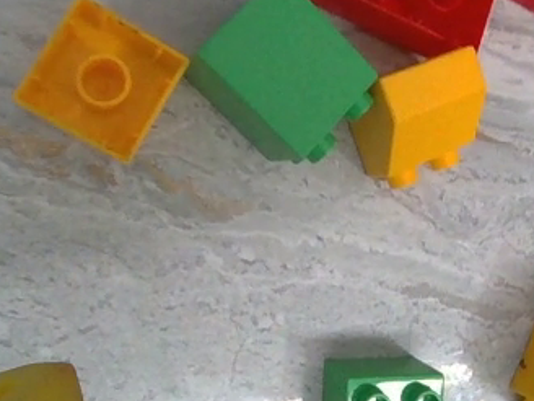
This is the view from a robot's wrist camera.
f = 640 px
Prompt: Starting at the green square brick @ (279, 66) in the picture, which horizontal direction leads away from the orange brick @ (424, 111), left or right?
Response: left

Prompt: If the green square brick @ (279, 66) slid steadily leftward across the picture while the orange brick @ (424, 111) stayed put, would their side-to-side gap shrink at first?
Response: no

